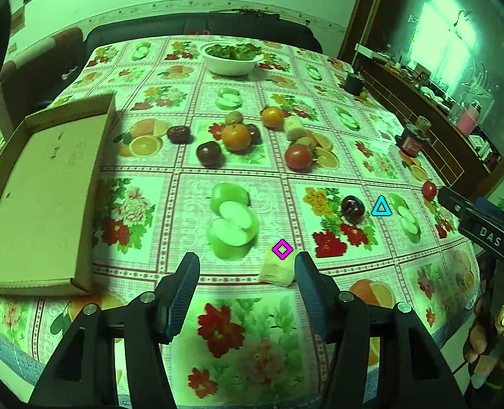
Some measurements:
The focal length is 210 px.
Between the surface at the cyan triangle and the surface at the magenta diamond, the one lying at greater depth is the surface at the cyan triangle.
